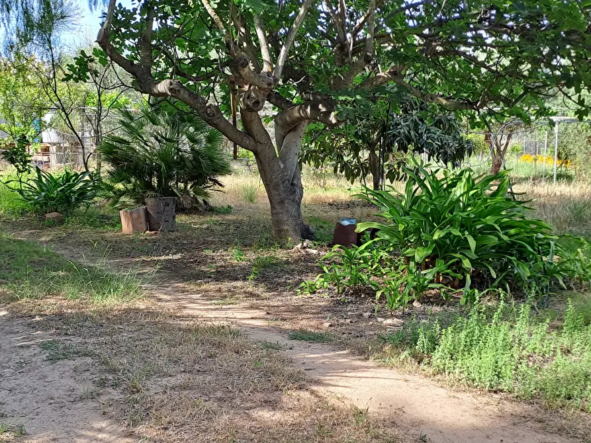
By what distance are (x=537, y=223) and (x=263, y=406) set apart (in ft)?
12.8

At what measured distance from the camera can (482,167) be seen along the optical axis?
58.2 feet

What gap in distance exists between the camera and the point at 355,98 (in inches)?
211

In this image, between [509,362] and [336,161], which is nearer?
[509,362]

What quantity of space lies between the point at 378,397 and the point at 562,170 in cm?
1570

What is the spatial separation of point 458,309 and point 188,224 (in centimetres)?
607

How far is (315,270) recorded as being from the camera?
6.41 metres

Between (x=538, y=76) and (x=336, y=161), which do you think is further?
(x=336, y=161)

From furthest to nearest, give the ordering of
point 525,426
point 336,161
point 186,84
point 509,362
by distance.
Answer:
1. point 336,161
2. point 186,84
3. point 509,362
4. point 525,426

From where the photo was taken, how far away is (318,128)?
11008 millimetres

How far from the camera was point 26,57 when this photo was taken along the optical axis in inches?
475

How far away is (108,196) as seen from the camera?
951 centimetres

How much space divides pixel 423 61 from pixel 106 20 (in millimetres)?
3675

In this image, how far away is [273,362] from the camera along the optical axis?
337 cm

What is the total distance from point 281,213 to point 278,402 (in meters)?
4.96

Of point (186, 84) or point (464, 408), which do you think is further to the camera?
point (186, 84)

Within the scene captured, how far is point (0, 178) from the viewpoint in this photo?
14.1m

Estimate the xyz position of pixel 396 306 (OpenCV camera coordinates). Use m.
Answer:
(0.91, 0.77, 4.77)

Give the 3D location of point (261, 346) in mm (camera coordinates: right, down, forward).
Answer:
(-241, 877, 3670)

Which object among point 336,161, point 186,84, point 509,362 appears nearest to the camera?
point 509,362

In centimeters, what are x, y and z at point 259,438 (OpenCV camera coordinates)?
(-17, 103, 249)

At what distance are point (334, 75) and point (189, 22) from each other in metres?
1.91

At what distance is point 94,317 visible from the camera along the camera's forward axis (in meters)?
4.13
